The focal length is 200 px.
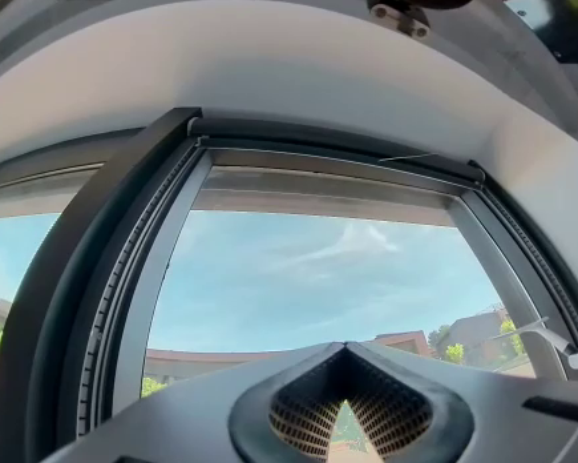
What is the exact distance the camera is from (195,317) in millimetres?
342

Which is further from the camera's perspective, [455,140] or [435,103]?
[455,140]

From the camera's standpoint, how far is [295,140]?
406mm

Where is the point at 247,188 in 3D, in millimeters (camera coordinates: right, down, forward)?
(-103, -106, 507)

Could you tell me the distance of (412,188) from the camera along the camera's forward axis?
527 mm

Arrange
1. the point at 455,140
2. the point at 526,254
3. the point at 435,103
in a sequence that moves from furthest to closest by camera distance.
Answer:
the point at 455,140 → the point at 435,103 → the point at 526,254

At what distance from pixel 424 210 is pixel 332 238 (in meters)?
0.360

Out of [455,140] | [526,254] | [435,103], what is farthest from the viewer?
[455,140]

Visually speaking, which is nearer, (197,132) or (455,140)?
(197,132)

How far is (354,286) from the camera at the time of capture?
404 mm

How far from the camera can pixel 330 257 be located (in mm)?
442

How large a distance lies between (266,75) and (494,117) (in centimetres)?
67.6

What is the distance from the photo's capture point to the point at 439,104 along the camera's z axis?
1.316 ft

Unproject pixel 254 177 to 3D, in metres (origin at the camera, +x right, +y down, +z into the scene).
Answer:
(-0.087, -0.133, 0.506)

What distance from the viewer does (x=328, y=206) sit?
52.9 cm

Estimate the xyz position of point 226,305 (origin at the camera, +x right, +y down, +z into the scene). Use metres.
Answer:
(-0.119, 0.133, 0.363)

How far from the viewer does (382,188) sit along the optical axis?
0.535 m

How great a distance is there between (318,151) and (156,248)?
0.335 meters

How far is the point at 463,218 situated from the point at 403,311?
16.94 inches

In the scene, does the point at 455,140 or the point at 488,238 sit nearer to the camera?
the point at 488,238

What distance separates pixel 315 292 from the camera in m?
0.392

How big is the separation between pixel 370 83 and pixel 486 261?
1.984 ft

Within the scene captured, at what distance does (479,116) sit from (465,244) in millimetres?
420
